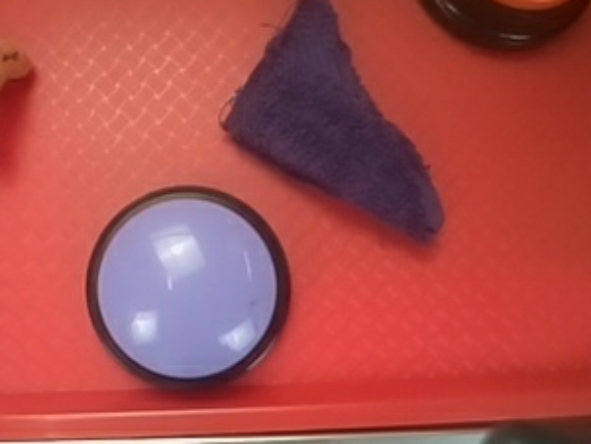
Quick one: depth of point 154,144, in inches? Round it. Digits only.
12
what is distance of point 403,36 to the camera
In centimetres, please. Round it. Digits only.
32
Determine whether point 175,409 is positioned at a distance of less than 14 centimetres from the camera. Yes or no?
no
